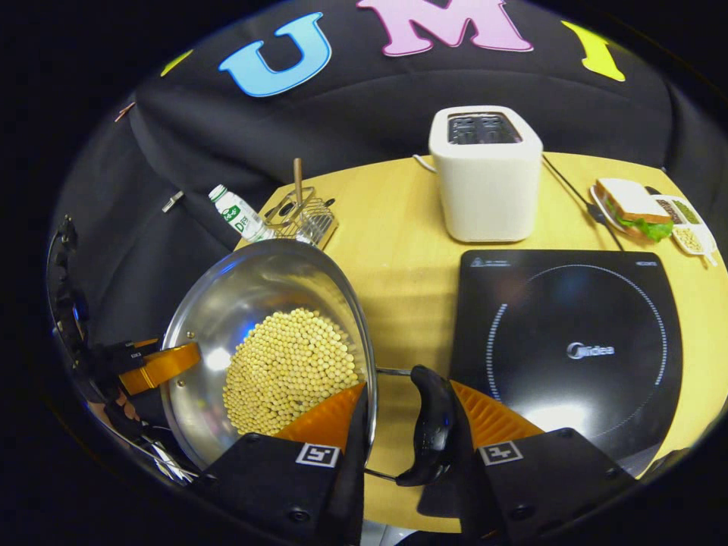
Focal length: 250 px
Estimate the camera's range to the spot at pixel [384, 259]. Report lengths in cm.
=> About 37.1 centimeters
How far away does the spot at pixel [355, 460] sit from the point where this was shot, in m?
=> About 0.061 meters
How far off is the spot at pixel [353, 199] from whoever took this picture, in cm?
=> About 51.8 centimeters
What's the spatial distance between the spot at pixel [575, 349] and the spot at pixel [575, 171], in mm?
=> About 439 millimeters
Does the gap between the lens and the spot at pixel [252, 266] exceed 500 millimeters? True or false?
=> False
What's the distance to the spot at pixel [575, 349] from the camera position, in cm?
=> About 15.2 centimeters
